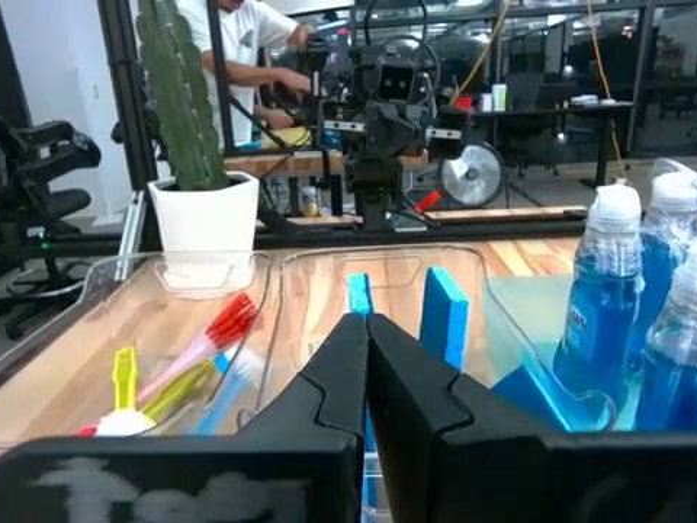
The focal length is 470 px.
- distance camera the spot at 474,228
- 77.2 centimeters
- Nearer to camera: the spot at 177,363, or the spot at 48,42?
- The spot at 177,363
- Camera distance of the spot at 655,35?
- 455.0 centimeters
